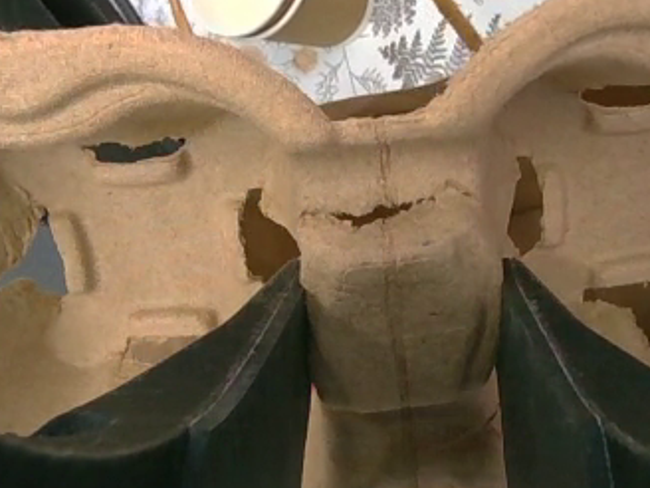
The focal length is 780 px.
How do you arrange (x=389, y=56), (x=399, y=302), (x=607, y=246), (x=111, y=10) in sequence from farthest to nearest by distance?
1. (x=389, y=56)
2. (x=111, y=10)
3. (x=607, y=246)
4. (x=399, y=302)

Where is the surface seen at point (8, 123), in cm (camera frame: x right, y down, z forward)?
(-4.8, -1.9, 12.3)

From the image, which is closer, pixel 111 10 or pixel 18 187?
pixel 18 187

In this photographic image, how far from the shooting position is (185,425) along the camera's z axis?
7.5cm

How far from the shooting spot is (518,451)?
0.110m

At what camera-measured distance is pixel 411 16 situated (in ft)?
1.672

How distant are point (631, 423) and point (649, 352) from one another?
92 mm

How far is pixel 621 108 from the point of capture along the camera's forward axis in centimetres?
14.1

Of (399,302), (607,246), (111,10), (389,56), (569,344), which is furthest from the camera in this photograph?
(389,56)

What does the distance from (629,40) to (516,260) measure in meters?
0.049

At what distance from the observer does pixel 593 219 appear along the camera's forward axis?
151 millimetres

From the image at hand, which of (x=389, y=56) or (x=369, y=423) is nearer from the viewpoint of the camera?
(x=369, y=423)

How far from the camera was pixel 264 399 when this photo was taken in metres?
0.094

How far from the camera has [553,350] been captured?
0.315 ft

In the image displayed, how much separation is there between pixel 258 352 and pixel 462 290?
0.039 metres

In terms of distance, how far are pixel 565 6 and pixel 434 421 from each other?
75 mm

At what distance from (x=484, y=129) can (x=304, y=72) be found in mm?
459

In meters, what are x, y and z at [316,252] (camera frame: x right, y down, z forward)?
(-0.001, 0.001, 0.124)

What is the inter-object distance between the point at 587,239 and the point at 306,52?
1.436ft

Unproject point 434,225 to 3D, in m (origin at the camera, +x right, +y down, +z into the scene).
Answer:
(0.017, -0.003, 0.120)

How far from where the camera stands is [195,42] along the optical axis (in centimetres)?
11.4

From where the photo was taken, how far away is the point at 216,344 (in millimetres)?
104

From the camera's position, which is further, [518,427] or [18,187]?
[18,187]
